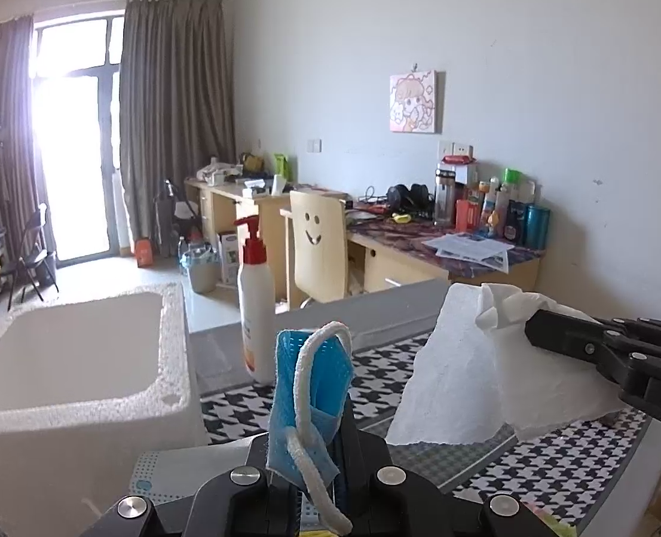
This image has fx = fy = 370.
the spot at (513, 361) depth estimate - 15.7 centimetres.
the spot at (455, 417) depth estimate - 16.1 centimetres.
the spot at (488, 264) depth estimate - 93.0 centimetres.
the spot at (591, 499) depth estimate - 23.9 centimetres.
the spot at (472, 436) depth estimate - 15.6 centimetres.
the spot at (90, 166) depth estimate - 299.5 centimetres.
